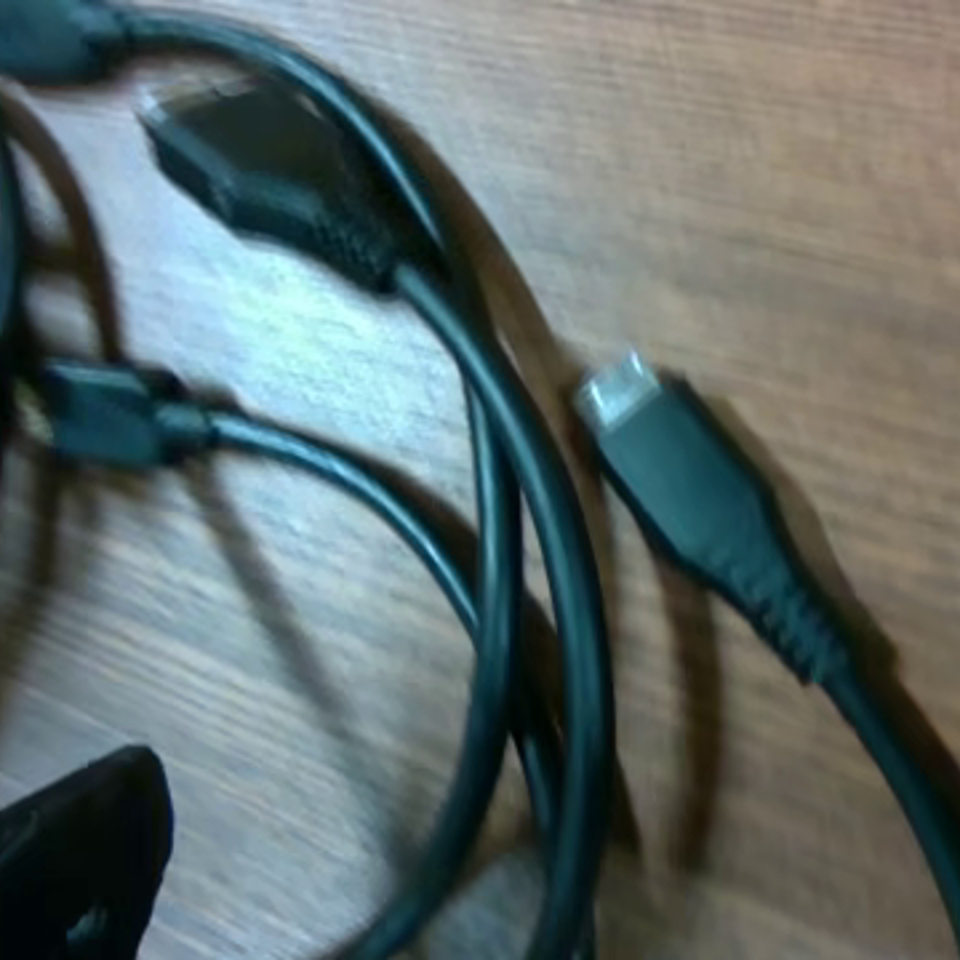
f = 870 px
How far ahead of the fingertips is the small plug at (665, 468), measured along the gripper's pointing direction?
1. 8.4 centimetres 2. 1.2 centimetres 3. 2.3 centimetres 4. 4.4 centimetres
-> 3. 2.3 centimetres
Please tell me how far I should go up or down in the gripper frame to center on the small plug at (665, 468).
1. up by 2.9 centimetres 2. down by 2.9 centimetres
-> 1. up by 2.9 centimetres
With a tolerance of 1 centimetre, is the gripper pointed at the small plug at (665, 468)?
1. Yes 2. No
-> 2. No
